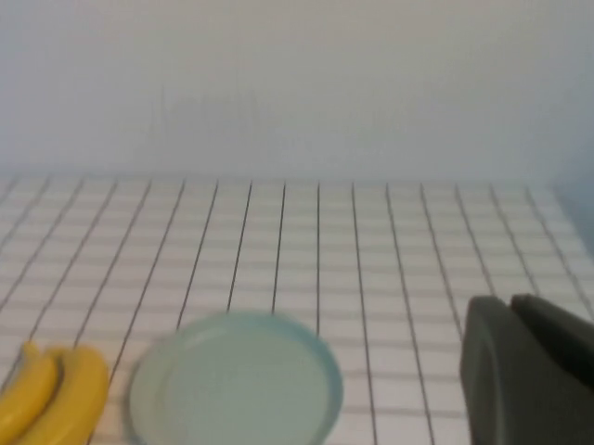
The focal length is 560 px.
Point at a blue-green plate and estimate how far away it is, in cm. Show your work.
Location: (237, 384)
Endpoints: (131, 378), (342, 378)
Size in pixels = 342 − 131 = 211 px
Real size ≈ 18.6 cm
Distance from the camera = focal length × real size ÷ size in pixels = 560 × 18.6 ÷ 211 = 49.4 cm
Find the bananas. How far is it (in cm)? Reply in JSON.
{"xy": [79, 393], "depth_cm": 46.8}
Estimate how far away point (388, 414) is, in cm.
49.2
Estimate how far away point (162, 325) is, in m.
0.573
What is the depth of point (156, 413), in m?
0.488
